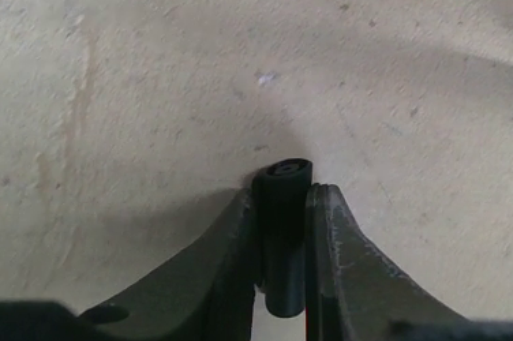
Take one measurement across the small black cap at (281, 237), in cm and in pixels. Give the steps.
Physical span ≈ 4.0 cm
Endpoints: (281, 161), (281, 317)
Span in the image = 317 - 161 = 156 px
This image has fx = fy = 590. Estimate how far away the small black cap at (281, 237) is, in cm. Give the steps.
Depth = focal length · physical span / span in the image = 590 · 4.0 / 156 = 15.1 cm
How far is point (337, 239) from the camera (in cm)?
10.4
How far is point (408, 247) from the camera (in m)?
0.171
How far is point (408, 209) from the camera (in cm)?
16.8
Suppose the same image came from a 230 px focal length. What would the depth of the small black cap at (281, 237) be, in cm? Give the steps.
Depth = focal length · physical span / span in the image = 230 · 4.0 / 156 = 5.9 cm
